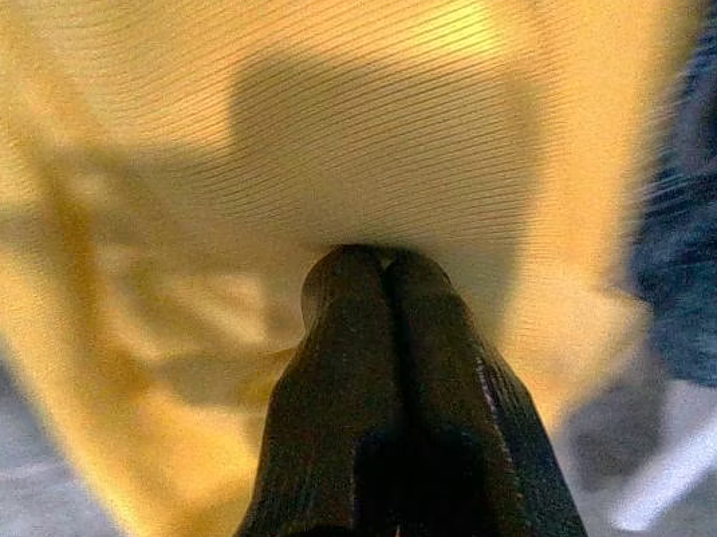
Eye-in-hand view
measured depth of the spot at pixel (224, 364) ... 11.5 centimetres.
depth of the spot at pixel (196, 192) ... 8.6 centimetres.
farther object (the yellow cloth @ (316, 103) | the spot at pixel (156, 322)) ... The spot at pixel (156, 322).
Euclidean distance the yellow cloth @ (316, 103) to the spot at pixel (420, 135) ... 1.5 centimetres.
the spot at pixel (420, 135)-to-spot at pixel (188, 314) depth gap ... 3.6 centimetres.
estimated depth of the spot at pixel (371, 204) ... 8.3 centimetres.
